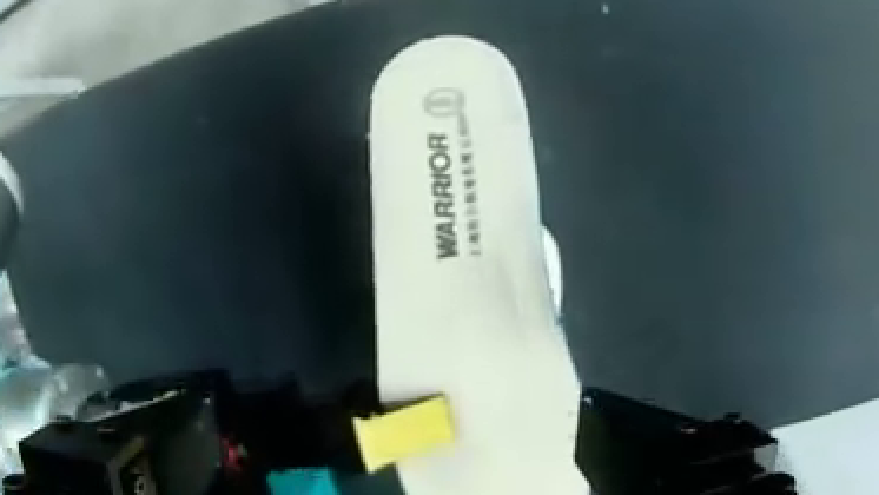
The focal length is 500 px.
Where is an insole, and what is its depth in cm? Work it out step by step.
Pixel: (474, 258)
Edge pixels: (377, 328), (553, 294)
Size in the image = √((553 - 377)² + (328 - 294)²) = 179 px
Actual size ≈ 7.1 cm
Depth = focal length × actual size / size in the image = 500 × 7.1 / 179 = 19.8 cm
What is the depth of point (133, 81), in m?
0.378
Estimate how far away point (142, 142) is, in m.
0.386
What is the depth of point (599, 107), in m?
0.293
